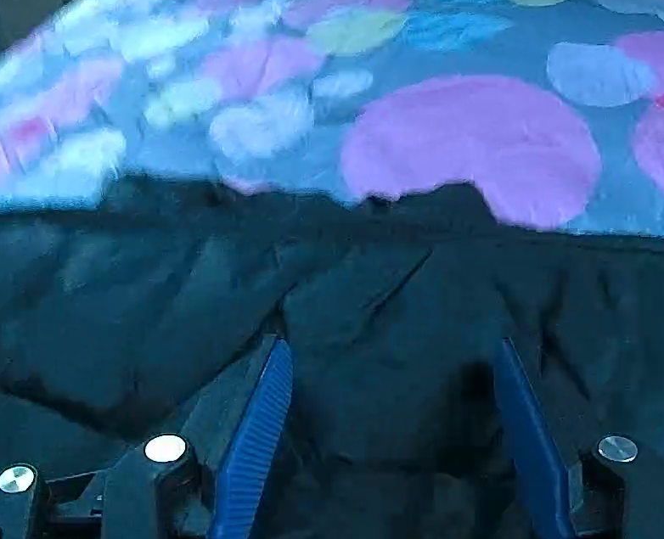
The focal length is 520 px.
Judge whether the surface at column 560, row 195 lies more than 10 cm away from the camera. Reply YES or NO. YES.
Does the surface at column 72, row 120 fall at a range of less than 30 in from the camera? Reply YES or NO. YES.
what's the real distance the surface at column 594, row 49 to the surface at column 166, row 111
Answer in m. About 0.337 m apart.
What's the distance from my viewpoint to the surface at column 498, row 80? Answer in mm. That's 325 mm.
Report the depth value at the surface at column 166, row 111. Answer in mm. It's about 389 mm away.
